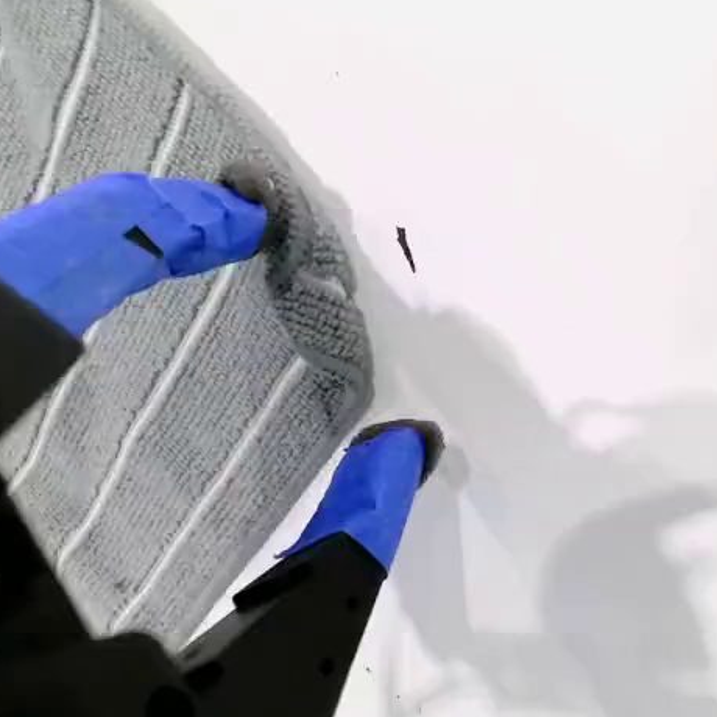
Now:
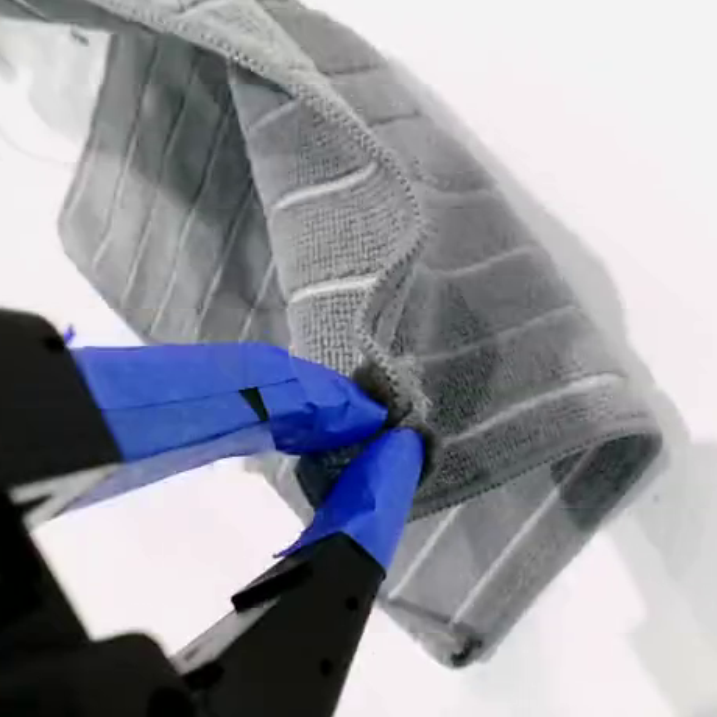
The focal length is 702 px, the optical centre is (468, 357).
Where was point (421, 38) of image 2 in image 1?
out of view
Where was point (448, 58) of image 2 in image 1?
out of view
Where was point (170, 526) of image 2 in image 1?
out of view
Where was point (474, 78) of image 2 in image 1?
out of view
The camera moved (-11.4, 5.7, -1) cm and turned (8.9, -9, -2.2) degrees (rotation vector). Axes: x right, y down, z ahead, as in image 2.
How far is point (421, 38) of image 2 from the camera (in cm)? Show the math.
Same point in image 1: out of view, so can't triangulate
Estimated depth ≈ 23.5 cm
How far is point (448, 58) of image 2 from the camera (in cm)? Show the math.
Same point in image 1: out of view, so can't triangulate
Estimated depth ≈ 23.1 cm
